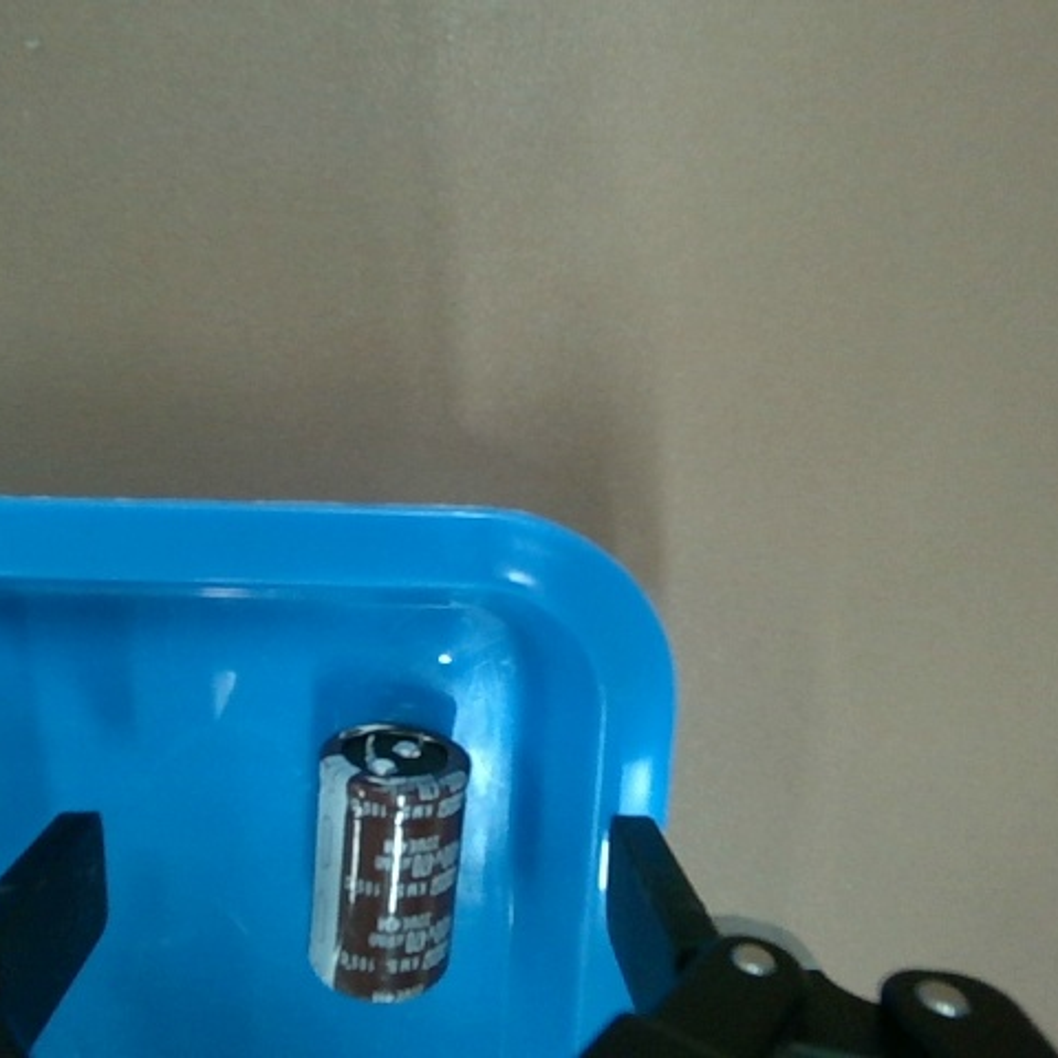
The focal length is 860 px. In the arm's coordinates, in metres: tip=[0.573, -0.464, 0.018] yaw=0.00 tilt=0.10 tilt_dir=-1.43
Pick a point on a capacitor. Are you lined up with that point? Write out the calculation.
Capacitor: at (389, 860)
Spot straight below the gripper: (356, 861)
Error right in the image: about 0.006 m
Error up in the image: about 0.004 m
Image right, in the arm's axes = (cos(yaw), sin(yaw)) = (cos(0.00), sin(0.00)) = (1.000, 0.000)
Image up, in the arm's axes = (-sin(yaw), cos(yaw)) = (0.000, 1.000)
Move = error right * image right + error up * image up = 0.006 * (1.000, 0.000) + 0.004 * (0.000, 1.000) = (0.006, 0.004) m
Goal = tip + move = (0.573, -0.464) + (0.006, 0.004) = (0.579, -0.460) m
Length of the move = sqrt(0.006^2 + 0.004^2) = 0.007 m
Lined up (within 0.02 m)? 0.007 < 0.02, so yes
